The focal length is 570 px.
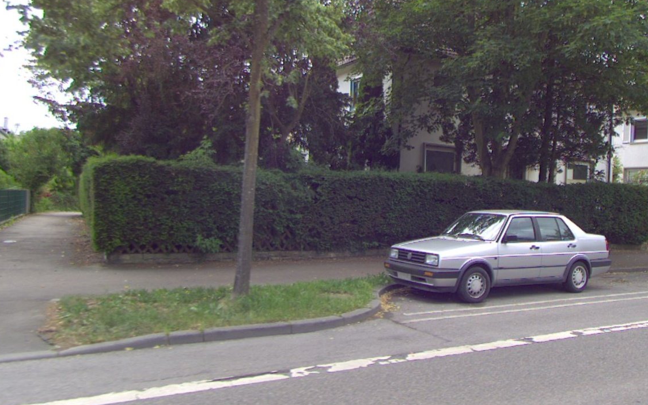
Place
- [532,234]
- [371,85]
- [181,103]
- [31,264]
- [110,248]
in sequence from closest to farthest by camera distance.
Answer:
[532,234]
[31,264]
[110,248]
[181,103]
[371,85]

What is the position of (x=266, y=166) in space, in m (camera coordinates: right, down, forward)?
(-1.23, -0.75, 12.53)

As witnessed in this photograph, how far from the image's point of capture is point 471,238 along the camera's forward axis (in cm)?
904

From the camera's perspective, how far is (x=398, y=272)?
9230mm

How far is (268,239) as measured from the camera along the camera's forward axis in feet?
41.9

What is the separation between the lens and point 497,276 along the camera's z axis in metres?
9.13

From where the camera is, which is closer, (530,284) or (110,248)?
(530,284)

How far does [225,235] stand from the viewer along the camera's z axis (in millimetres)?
11683

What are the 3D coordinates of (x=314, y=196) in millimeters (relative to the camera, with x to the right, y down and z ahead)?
(-204, -125, 12619)

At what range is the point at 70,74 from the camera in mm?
7611

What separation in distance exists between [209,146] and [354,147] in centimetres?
718

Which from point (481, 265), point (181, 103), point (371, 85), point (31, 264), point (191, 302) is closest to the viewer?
point (191, 302)

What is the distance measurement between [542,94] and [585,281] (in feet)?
31.0

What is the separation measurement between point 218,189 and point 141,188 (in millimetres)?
1431

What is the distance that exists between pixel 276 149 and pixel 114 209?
427 cm

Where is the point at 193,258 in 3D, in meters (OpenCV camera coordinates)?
(-2.59, 1.07, 11.47)

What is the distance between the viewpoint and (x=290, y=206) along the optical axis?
1225 cm

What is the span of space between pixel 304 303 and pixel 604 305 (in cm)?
459

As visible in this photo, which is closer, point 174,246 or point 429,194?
point 174,246

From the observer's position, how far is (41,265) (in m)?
10.1

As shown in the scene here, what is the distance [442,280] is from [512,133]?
30.8 feet

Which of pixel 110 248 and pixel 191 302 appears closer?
pixel 191 302

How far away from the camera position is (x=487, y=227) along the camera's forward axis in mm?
8948
